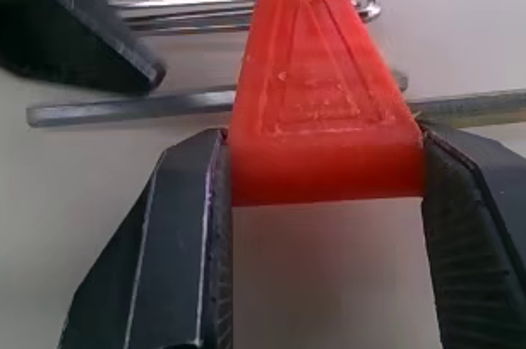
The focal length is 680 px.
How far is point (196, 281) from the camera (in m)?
0.06
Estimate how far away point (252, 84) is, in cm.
10.5
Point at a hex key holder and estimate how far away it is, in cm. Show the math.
Pixel: (316, 105)
Opposite edges: (237, 93), (396, 83)
Size in pixels = √((396 - 237)² + (93 - 83)²) = 159 px
Physical size ≈ 2.4 cm
Distance from the camera = focal length × physical size / size in pixels = 680 × 2.4 / 159 = 10.3 cm
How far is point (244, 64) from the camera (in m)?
0.11
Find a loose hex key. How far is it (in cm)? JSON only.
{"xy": [521, 101], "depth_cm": 12.6}
